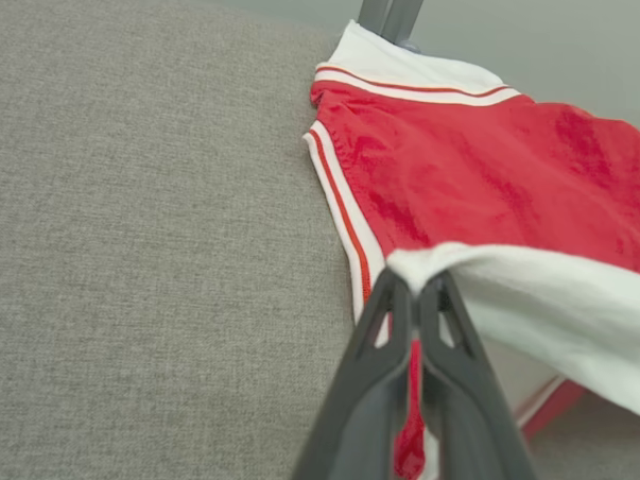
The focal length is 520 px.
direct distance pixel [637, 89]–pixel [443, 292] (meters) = 0.88
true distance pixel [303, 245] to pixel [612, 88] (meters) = 0.76
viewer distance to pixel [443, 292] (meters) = 0.09
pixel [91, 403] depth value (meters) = 0.19
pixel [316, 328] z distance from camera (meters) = 0.22
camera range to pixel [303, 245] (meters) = 0.24
